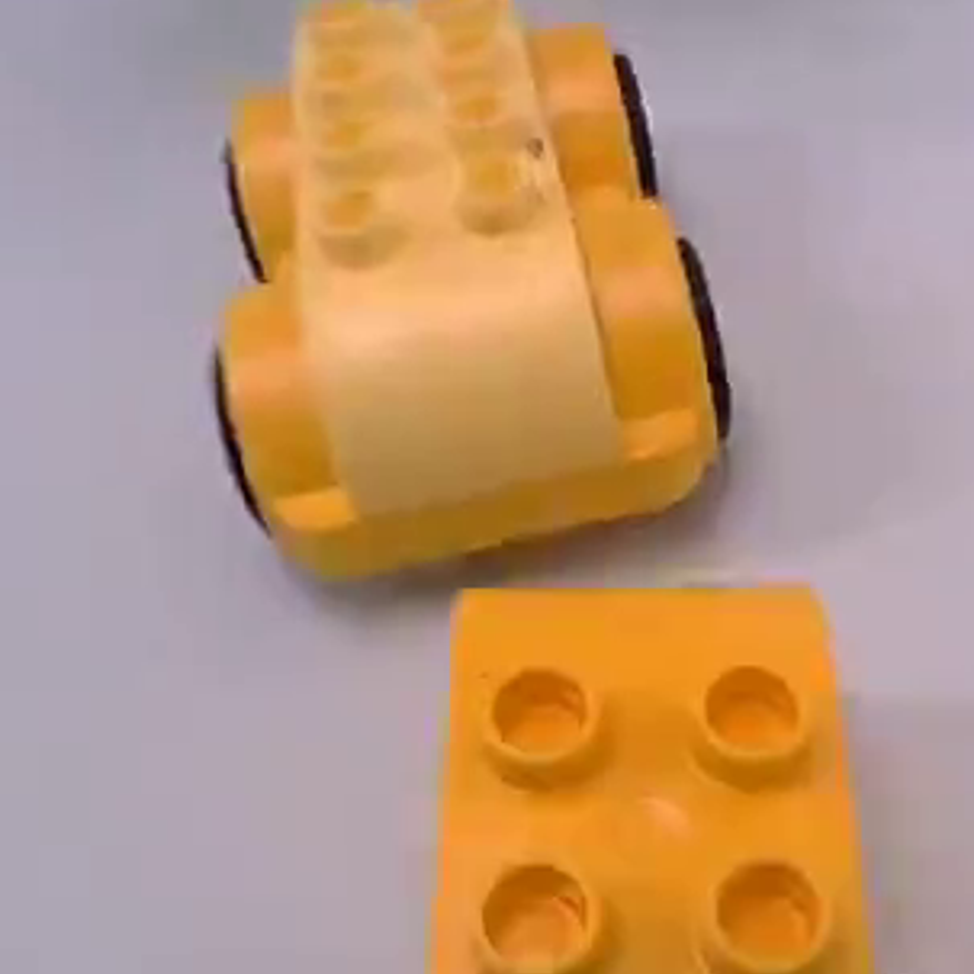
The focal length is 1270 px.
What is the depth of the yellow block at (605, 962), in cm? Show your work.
True size ≈ 3.1 cm
Endpoints: (432, 962), (869, 962)
Apparent size = 869 - 432 = 437 px
Distance = focal length × true size / apparent size = 1270 × 3.1 / 437 = 9.0 cm
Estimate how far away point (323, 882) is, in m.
0.141
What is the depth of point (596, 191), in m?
0.174
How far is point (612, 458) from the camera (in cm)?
14.6
